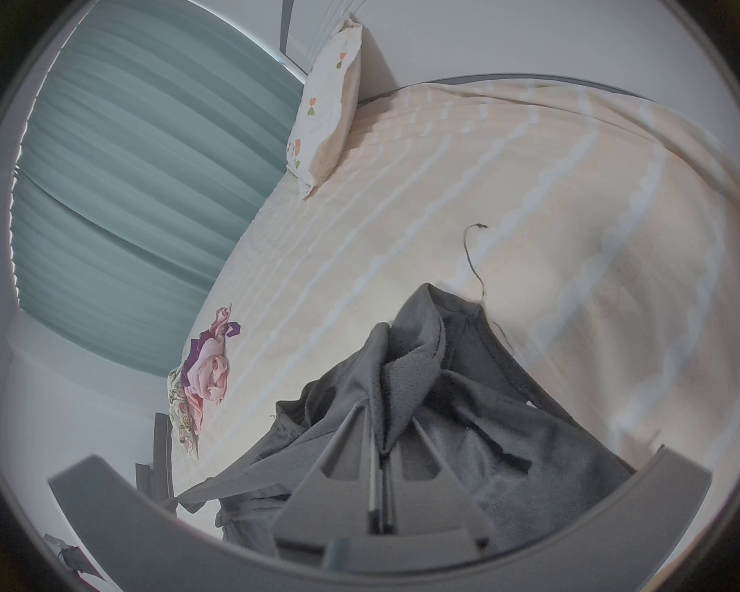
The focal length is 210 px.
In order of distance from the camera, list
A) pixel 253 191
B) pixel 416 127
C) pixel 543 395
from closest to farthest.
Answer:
pixel 543 395 < pixel 416 127 < pixel 253 191

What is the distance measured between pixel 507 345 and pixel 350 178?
1.220 ft

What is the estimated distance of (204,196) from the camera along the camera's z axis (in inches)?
41.50

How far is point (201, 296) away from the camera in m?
1.456

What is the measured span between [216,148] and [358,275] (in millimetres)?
1448

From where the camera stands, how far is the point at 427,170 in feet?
0.765

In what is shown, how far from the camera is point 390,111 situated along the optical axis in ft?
1.250

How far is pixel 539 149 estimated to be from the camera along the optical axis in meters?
0.141

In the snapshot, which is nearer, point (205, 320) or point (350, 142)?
point (350, 142)

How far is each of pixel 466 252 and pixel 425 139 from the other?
0.743ft

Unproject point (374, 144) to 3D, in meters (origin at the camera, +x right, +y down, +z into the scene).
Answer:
(0.008, -0.308, 0.362)

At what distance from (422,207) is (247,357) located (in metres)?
0.395

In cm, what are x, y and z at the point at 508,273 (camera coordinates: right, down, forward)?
(10.1, -1.7, 13.2)

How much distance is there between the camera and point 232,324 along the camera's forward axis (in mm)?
479

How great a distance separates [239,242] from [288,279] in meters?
0.899

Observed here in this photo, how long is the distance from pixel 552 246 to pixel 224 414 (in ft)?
1.913

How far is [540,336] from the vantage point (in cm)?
10.4

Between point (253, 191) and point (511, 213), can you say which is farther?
point (253, 191)

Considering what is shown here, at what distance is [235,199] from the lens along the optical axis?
1.169m

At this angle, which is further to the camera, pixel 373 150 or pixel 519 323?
pixel 373 150

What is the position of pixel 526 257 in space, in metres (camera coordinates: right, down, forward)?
(0.114, -0.028, 0.126)

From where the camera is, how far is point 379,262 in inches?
8.67

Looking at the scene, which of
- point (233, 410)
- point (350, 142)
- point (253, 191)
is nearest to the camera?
point (233, 410)
